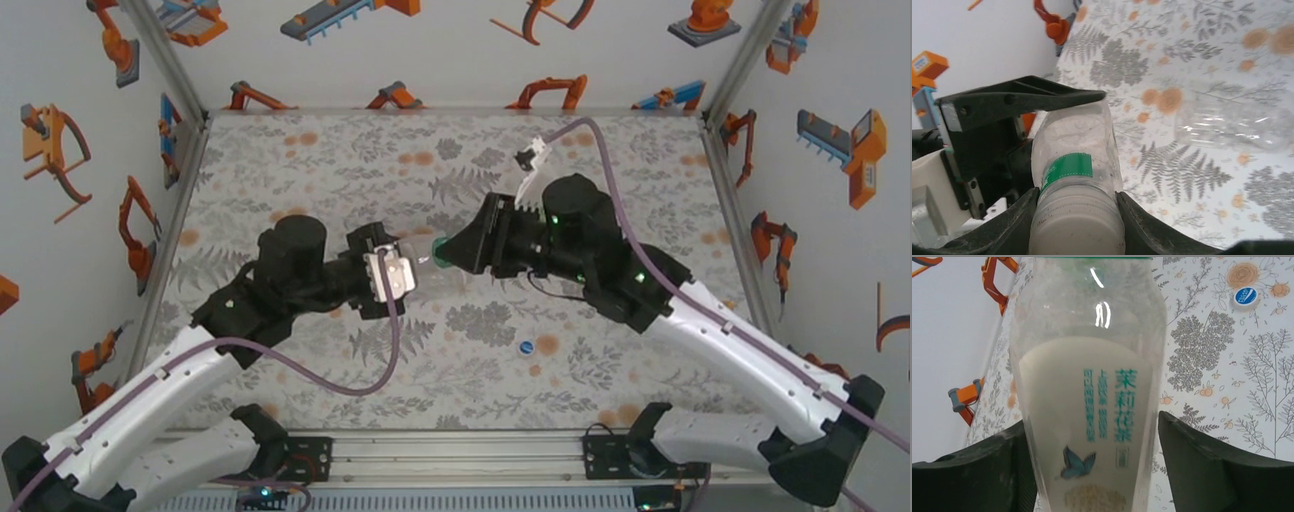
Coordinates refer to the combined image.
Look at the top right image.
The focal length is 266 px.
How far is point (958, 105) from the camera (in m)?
0.17
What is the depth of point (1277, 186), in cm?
32.8
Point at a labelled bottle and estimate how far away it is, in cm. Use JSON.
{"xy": [1079, 243], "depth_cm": 10.9}
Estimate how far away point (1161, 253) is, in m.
0.06
